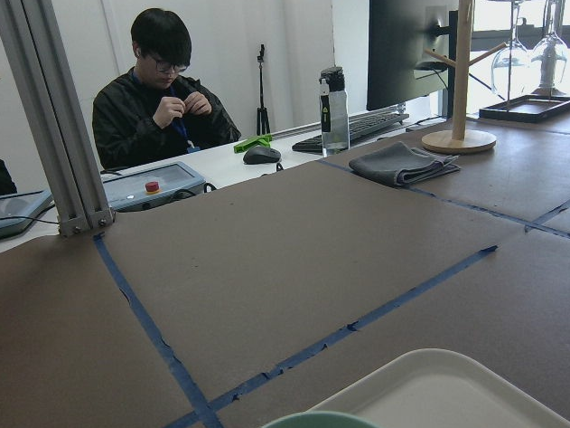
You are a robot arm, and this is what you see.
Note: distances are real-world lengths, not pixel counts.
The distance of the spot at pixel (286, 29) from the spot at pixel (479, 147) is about 1955 millimeters.
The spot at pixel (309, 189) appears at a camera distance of 644 millimeters.
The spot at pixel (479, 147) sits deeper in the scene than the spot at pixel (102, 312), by 327 millimeters.
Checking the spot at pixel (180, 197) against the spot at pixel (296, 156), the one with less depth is the spot at pixel (180, 197).
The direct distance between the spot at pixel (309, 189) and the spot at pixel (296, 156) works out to 562 millimeters.
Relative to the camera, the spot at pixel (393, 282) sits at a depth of 389 millimeters.
